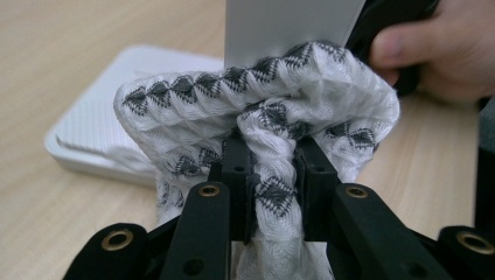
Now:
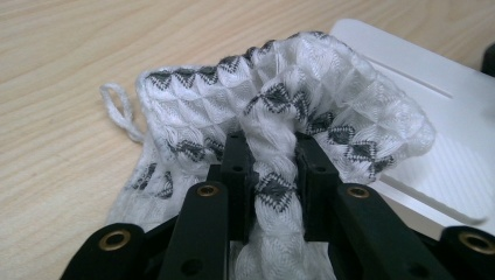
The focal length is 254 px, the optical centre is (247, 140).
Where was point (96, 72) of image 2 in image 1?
out of view
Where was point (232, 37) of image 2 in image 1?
[39, 82]
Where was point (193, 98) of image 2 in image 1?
moved
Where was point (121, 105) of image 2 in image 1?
out of view
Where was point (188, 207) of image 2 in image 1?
on the gripper
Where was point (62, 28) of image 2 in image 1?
out of view
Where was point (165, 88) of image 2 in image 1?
moved
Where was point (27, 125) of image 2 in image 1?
out of view
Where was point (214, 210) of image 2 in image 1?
on the gripper
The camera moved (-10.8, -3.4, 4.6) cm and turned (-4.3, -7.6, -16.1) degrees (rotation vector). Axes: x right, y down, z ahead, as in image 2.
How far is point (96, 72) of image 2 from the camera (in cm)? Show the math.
In image 1: out of view, so can't triangulate
Depth ≈ 14.0 cm
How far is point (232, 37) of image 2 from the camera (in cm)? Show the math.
In image 1: (39, 82)
Lens distortion: small
Without the rotation = (39, 82) rotated by (4.3, 7.6, 16.1) degrees = (109, 20)
Shift in x = 109 − 232 = -123 px
Pixels from centre = 109 − 247 = -138 px
Depth = (focal length × move right − pixels from centre × move ahead) ÷ shift = (254 × (-10.8) − (-138) × 4.6) ÷ (-123) = (-2743.2 − (-634.8)) ÷ (-123) = -2108.4 ÷ (-123) = 17.1 cm
